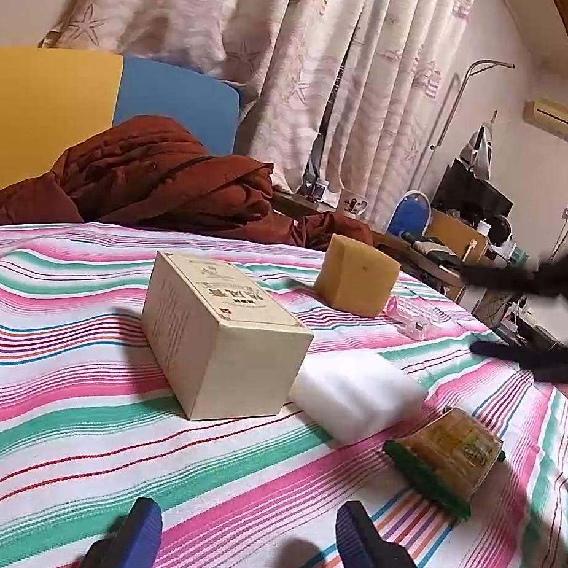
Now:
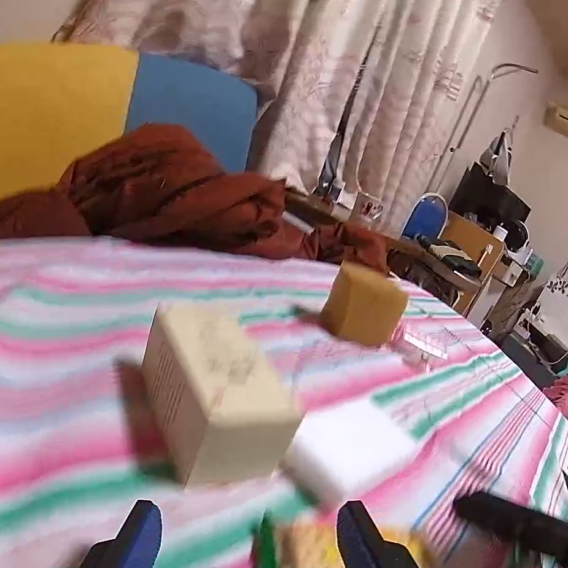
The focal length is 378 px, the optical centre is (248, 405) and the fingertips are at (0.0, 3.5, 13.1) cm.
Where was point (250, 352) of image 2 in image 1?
[253, 286]
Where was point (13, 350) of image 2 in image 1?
[9, 302]
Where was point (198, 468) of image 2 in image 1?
[204, 397]
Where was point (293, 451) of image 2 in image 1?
[300, 388]
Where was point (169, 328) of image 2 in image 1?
[171, 265]
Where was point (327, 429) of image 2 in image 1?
[333, 368]
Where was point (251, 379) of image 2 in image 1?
[257, 304]
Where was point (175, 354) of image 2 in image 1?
[178, 286]
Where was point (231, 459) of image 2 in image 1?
[239, 389]
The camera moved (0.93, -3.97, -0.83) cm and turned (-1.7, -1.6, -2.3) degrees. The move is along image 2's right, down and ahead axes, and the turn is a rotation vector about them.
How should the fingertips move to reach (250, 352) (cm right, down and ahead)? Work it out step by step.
Match in image 1: (253, 286)
Lens distortion: small
Corrected for the turn = (253, 286) rotated by (1.7, 1.6, 2.3) degrees = (269, 274)
Disparity in y = 274 - 352 = -78 px
Pixels from centre = 274 - 405 = -131 px
Depth = (focal length * move down - pixels from centre * move ahead) / disparity = (378 * (-3.97) - (-131) * (-0.83)) / (-78) = (-1500.66 - 108.73) / (-78) = -1609.39 / (-78) = 20.6 cm
Right of the camera = (x - centre x) * depth / focal length = (250 - 248) * 20.6 / 378 = 0.1 cm
Down from the camera = (y - centre y) * depth / focal length = (352 - 405) * 20.6 / 378 = -2.9 cm
From the fingertips = (right, down, depth) - fingertips = (0.1, -2.9, 20.6) - (0.0, 3.5, 13.1) = (0.1, -6.4, 7.5) cm
Between the fingers? no
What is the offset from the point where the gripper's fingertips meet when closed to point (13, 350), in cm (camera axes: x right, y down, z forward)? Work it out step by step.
Match in image 1: (9, 302)
Lens distortion: too large to triangulate
Depth ~ 19.8 cm
Right of the camera ~ -14.4 cm
Down from the camera ~ -3.4 cm
From the fingertips = (right, down, depth) - fingertips = (-14.4, -3.4, 19.8) - (0.0, 3.5, 13.1) = (-14.4, -6.9, 6.7) cm
Between the fingers? no
